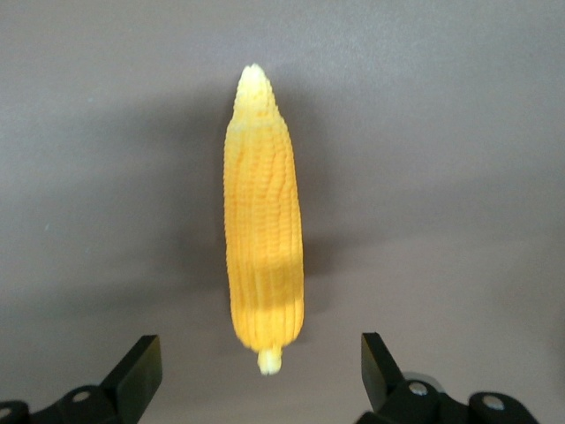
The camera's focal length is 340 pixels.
Prompt: How far is it from the surface at (410, 268) over to the surface at (288, 208), in mm? Format: JSON
Response: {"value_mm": 112}

Prompt: distance from the surface at (388, 171) to the surface at (531, 276), in mm? Format: JSON
Response: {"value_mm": 143}

Prompt: What distance separates the surface at (288, 208) from the camera, in mm? Format: JSON
Response: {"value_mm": 213}

